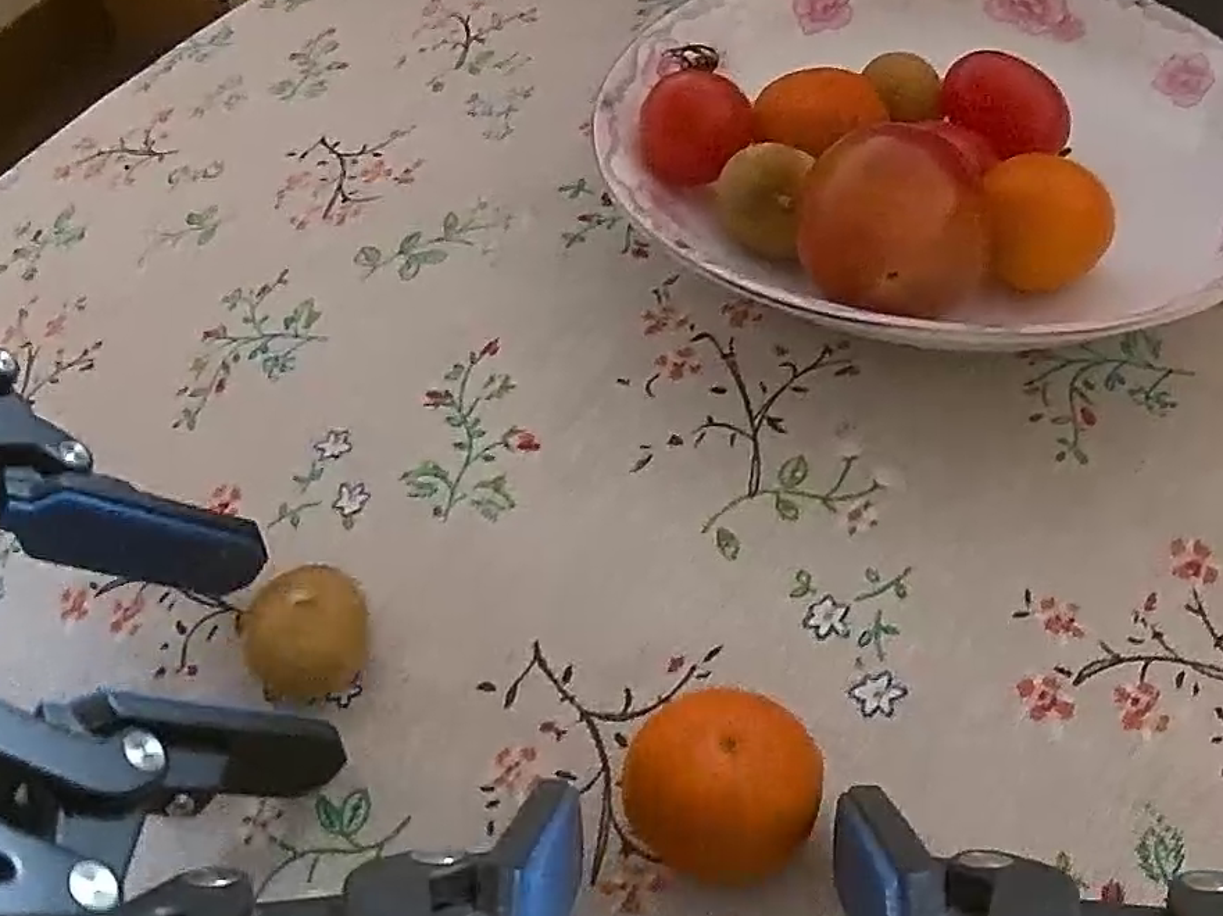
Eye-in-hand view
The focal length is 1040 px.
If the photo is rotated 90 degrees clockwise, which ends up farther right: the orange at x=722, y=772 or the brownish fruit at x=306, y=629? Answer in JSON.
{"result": "the brownish fruit"}
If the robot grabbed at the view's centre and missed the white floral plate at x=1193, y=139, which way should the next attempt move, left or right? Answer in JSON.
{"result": "right"}
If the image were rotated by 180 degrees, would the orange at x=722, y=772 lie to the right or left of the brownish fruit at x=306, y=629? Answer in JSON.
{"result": "left"}
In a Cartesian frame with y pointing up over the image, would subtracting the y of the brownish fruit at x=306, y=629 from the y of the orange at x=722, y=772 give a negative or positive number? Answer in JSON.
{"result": "negative"}
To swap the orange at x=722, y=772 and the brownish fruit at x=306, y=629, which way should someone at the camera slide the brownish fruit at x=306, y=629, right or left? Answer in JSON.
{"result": "right"}
